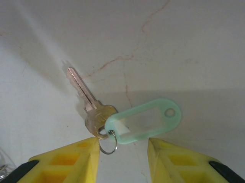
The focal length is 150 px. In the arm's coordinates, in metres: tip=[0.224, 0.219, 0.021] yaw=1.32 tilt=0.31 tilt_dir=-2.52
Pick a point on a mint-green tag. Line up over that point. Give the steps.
Mint-green tag: pixel (146, 120)
Going straight down, the gripper lands at: (126, 137)
Gap right in the picture ≈ 0.012 m
Gap up in the picture ≈ 0.014 m
Picture right, in the arm's axes = (cos(yaw), sin(yaw)) = (cos(1.32), sin(1.32)) = (0.248, 0.969)
Picture up, in the arm's axes = (-sin(yaw), cos(yaw)) = (-0.969, 0.248)
Move = gap right * picture right + gap up * picture up = 0.012 * (0.248, 0.969) + 0.014 * (-0.969, 0.248) = (-0.011, 0.015) m
New position = tip + move = (0.224, 0.219) + (-0.011, 0.015) = (0.213, 0.234) m
Distance to move = sqrt((-0.011)^2 + 0.015^2) = 0.019 m
Lined up before moving (within 0.02 m)? 0.019 < 0.02, so yes
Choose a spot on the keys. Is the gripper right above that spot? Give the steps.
Keys: pixel (92, 108)
Going straight down, the gripper lands at: (126, 137)
Gap right in the picture ≈ -0.025 m
Gap up in the picture ≈ 0.020 m
Picture right, in the arm's axes = (cos(yaw), sin(yaw)) = (cos(1.32), sin(1.32)) = (0.248, 0.969)
Picture up, in the arm's axes = (-sin(yaw), cos(yaw)) = (-0.969, 0.248)
Move = gap right * picture right + gap up * picture up = -0.025 * (0.248, 0.969) + 0.020 * (-0.969, 0.248) = (-0.026, -0.019) m
New position = tip + move = (0.224, 0.219) + (-0.026, -0.019) = (0.198, 0.200) m
Distance to move = sqrt((-0.026)^2 + (-0.019)^2) = 0.032 m
Lined up (within 0.02 m)? 0.032 >= 0.02, so no
